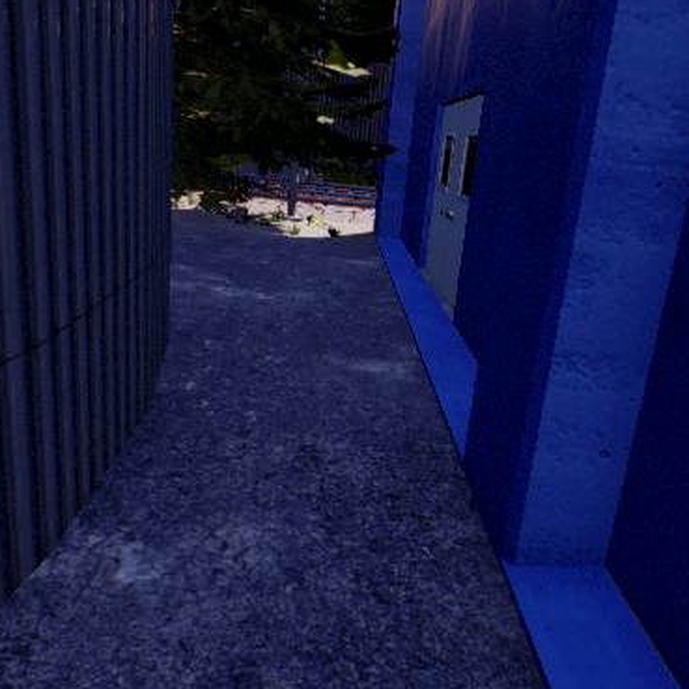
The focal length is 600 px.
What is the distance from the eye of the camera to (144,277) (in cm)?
383

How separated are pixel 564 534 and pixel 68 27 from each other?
3.07 m

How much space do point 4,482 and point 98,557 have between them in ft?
1.98

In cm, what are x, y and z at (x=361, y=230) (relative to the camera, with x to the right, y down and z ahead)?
(43, -258, 1317)

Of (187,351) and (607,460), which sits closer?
(607,460)

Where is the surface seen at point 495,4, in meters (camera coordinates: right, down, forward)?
(1.50, -3.36, 5.55)

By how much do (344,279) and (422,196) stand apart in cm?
218

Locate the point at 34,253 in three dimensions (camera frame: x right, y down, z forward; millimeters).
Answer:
(-1162, -360, 2391)

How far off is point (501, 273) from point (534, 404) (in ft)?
2.79

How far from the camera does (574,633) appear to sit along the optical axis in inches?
96.6

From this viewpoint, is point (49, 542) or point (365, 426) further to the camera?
point (365, 426)

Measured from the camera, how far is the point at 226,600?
2.62 meters

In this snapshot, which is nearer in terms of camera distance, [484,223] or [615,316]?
[615,316]

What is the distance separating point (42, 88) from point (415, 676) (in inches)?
102

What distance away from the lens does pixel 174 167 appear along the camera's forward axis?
1001cm

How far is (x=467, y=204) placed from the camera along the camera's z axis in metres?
6.70

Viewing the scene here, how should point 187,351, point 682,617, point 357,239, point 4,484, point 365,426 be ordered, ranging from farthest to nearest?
point 357,239 > point 187,351 > point 365,426 > point 4,484 > point 682,617

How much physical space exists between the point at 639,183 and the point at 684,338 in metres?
0.65

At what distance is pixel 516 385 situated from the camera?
2.78 meters

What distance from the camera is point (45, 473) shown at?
271 centimetres

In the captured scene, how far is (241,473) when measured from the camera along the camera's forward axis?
3.54 m

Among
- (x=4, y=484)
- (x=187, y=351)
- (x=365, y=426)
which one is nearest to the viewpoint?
(x=4, y=484)

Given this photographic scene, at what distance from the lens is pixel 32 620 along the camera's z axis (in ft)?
8.17
